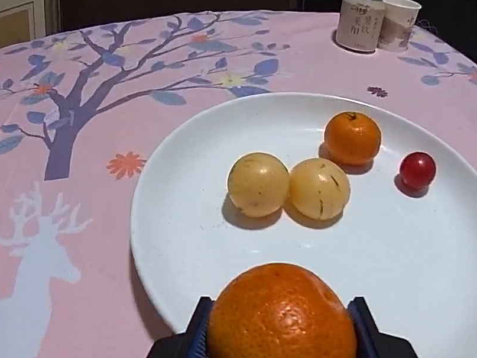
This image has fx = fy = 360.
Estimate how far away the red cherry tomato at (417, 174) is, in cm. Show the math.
Actual size: about 3.0 cm
Opposite edges: (417, 151), (417, 190)
Size in the image = 190 - 151 = 39 px
Depth = focal length * actual size / size in the image = 360 * 3.0 / 39 = 27.7 cm
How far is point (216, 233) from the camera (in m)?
0.230
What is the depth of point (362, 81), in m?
0.426
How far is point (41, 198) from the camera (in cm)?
23.8
